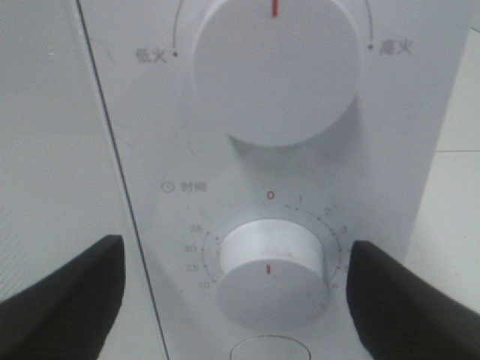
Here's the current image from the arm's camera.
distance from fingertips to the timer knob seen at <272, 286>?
1.2 centimetres, roughly.
